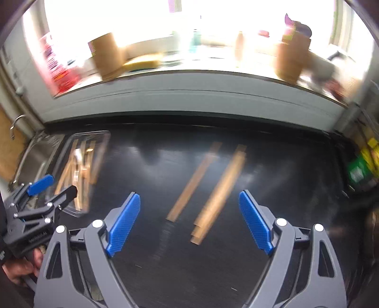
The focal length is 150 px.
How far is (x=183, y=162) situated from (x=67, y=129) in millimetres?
605

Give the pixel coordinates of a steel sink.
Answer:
(36, 156)

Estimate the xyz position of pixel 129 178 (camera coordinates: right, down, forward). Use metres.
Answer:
(-0.160, 0.058, 0.352)

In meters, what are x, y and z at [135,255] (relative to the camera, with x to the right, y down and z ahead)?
(-0.119, 0.218, 0.247)

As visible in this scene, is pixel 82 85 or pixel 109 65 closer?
pixel 109 65

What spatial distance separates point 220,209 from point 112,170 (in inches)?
11.86

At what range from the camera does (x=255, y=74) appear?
0.28 meters

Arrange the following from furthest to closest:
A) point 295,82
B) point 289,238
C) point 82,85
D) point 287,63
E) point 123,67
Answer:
point 82,85 > point 123,67 > point 295,82 > point 287,63 > point 289,238

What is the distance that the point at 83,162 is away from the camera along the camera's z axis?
0.38 metres

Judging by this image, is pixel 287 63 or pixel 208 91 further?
pixel 208 91

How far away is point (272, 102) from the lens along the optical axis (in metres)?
0.33

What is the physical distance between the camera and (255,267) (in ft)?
0.71

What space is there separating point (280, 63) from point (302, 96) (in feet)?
0.36

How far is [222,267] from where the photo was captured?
227mm

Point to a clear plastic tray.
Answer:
(100, 139)

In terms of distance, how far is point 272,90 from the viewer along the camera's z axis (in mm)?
300

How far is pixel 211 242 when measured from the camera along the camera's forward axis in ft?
0.85

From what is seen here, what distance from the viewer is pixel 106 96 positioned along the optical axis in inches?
15.09

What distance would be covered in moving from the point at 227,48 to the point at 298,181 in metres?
0.41

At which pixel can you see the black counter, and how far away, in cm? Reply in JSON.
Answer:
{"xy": [296, 189], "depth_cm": 29.8}
